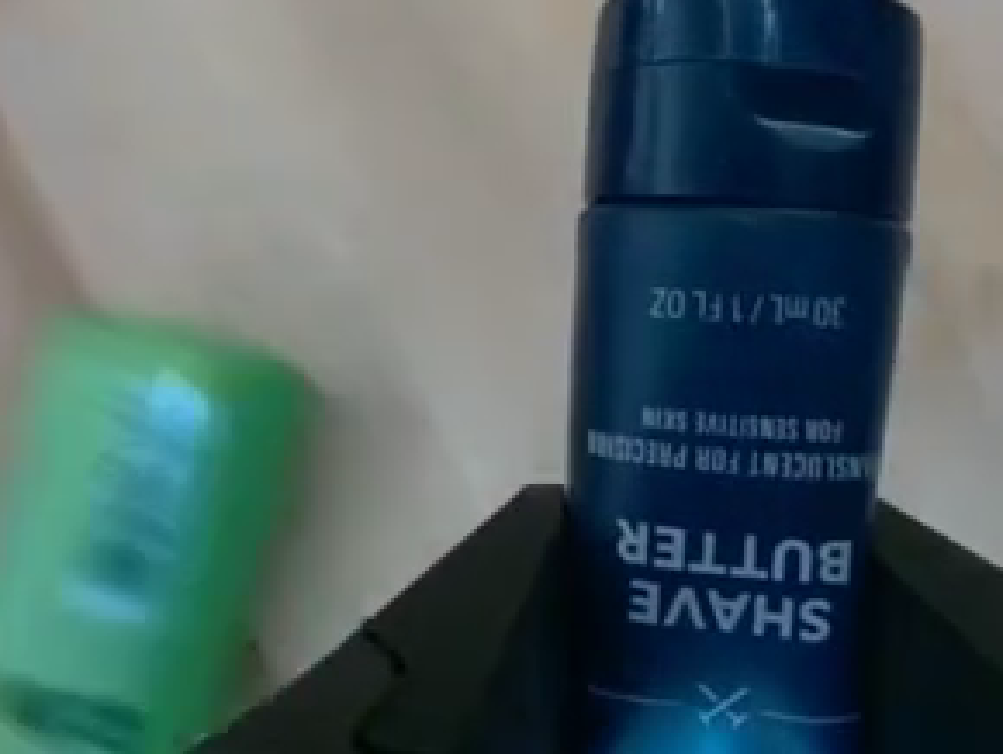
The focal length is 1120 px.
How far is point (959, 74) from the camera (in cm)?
17.5
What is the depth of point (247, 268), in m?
0.179
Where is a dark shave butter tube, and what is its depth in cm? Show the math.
Pixel: (752, 112)
Endpoints: (572, 463), (877, 468)
Size in the image = sqrt((877 - 572)^2 + (468 - 463)^2) = 305 px
Physical size ≈ 2.5 cm
Distance from the camera = focal length * physical size / size in the image = 1120 * 2.5 / 305 = 9.2 cm
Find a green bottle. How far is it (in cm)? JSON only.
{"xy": [160, 420], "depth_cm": 14.7}
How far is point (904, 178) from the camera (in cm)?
9.2
